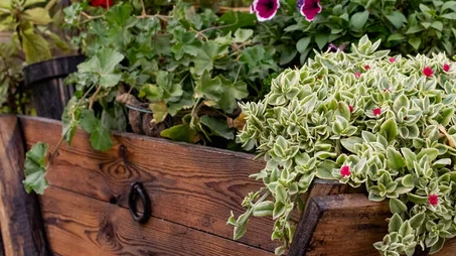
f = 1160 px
- What's nearer the camera in this picture, pixel (432, 105) or the metal handle @ (144, 201)?
A: pixel (432, 105) B: the metal handle @ (144, 201)
- A
- What's nearer the camera in this picture, the ivy leaf @ (36, 168) or pixel (260, 239)?
A: the ivy leaf @ (36, 168) B: pixel (260, 239)
- B
- What's nearer the camera in this picture, pixel (407, 118) or pixel (89, 245)?
A: pixel (89, 245) B: pixel (407, 118)
- B
- What's the length of the vector from pixel (407, 118) to pixel (260, 239)? Roughly is fine.
- 1 foot.
